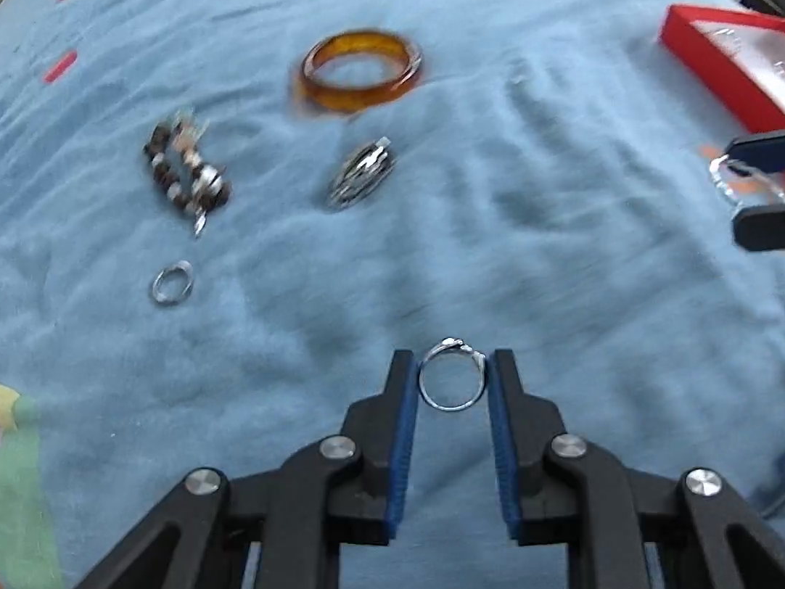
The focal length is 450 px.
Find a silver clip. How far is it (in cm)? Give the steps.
Pixel: (361, 178)
Edges: (328, 203), (390, 148)
Size in pixels = √((390 - 328)² + (203 - 148)²) = 83 px
Physical size ≈ 4.1 cm
Distance = focal length · physical size / size in pixels = 450 · 4.1 / 83 = 22.2 cm
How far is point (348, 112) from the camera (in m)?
0.241
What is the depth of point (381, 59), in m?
0.272
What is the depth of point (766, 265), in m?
0.198
